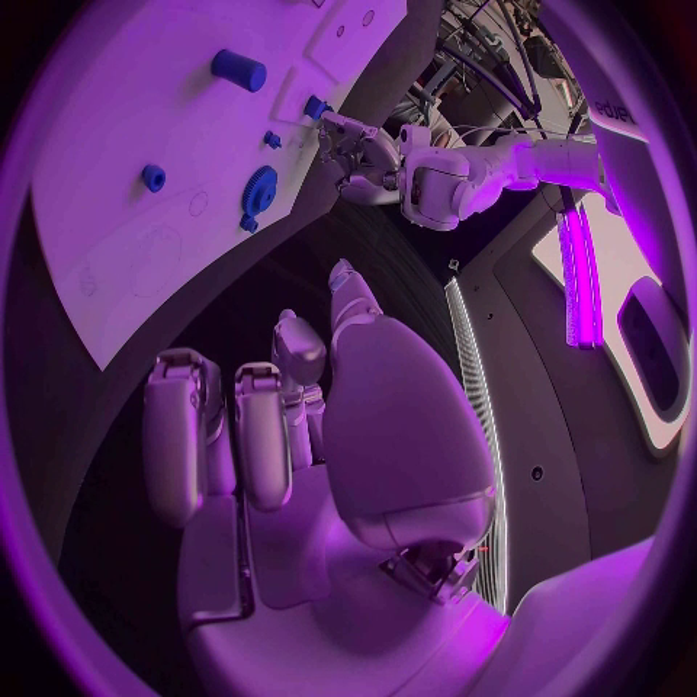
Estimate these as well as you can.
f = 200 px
**Question:** Tell me by how much the spot at column 286, row 222 is farther from the camera than the spot at column 215, row 296. Measure in centimetres.
**Answer:** 11.5 cm

**Question:** farther from camera: the spot at column 442, row 318 than the spot at column 481, row 357? Return a boolean.
**Answer:** True

**Question:** How far into the scene is the spot at column 217, row 169, counting from the camera, in centimetres?
**Answer:** 13.6 cm

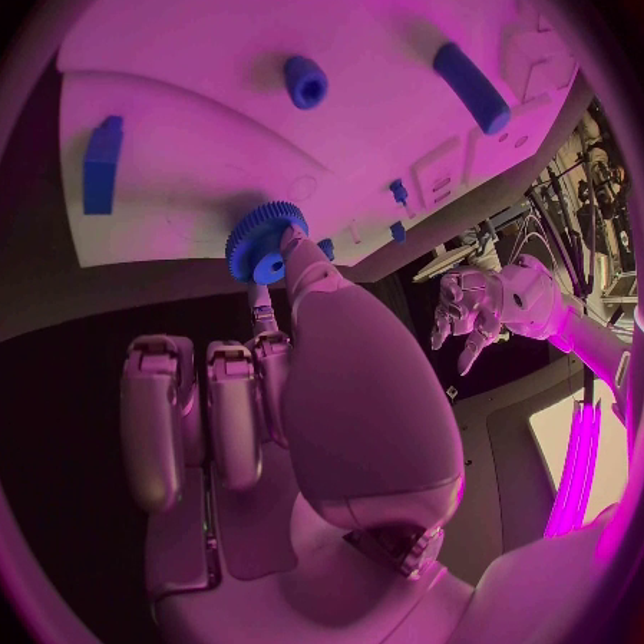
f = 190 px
**Question:** farther from camera: the spot at column 453, row 207 than the spot at column 419, row 174? Return a boolean.
**Answer:** True

**Question:** How far into the scene is the spot at column 326, row 121, counting from the camera, in centimetres?
**Answer:** 7.5 cm

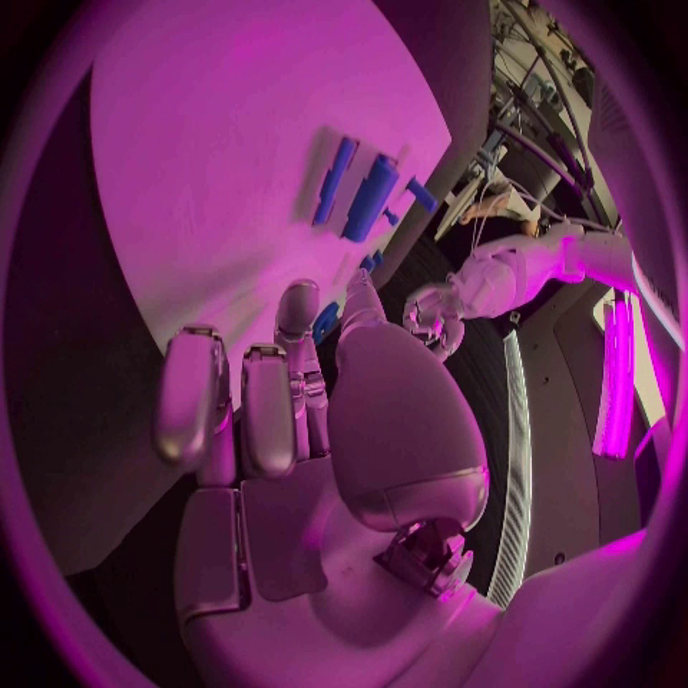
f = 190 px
**Question:** farther from camera: the spot at column 230, row 204 than the bars at column 371, row 198? Return a boolean.
**Answer:** False

**Question:** How far into the scene is the spot at column 283, row 145, counting from the camera, in centimetres?
**Answer:** 7.7 cm

